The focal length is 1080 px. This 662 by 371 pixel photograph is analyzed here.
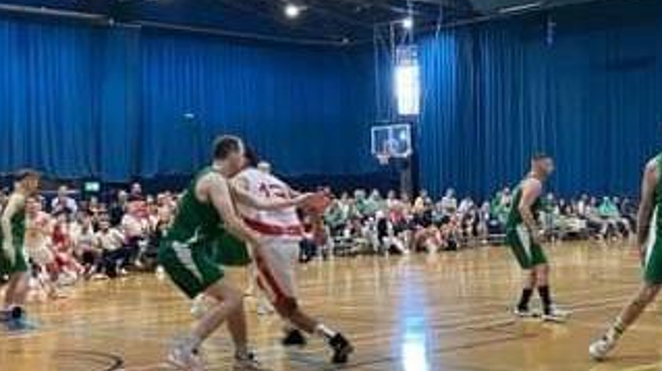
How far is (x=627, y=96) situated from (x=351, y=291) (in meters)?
21.5

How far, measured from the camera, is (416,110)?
37746 millimetres

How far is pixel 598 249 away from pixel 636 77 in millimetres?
10455

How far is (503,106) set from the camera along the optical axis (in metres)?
38.9

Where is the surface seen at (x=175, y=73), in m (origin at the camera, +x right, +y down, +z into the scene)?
(-5.18, -3.76, 36.75)

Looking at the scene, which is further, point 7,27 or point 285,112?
point 285,112

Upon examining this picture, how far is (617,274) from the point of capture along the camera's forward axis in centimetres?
1817

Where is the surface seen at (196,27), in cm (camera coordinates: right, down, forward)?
(-456, -537, 3725)

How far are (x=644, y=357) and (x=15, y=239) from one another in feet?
27.5

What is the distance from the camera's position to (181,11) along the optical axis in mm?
36910

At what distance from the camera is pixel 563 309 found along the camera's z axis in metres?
12.7

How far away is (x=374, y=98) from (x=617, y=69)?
31.8 ft

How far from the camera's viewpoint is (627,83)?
35.6m

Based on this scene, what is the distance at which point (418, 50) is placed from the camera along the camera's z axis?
1602 inches

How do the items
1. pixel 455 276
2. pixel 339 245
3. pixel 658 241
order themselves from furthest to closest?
pixel 339 245 > pixel 455 276 > pixel 658 241

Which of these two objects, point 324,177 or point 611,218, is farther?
point 324,177

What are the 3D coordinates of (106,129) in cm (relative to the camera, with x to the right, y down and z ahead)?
(-703, -177, 3478)

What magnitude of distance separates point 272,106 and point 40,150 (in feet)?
30.7

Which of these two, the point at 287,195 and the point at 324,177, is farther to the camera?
the point at 324,177

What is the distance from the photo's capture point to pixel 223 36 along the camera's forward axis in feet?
125

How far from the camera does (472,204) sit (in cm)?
3592

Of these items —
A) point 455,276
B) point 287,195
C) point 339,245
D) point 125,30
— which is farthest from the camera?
point 125,30

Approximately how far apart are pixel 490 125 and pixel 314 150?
6639mm
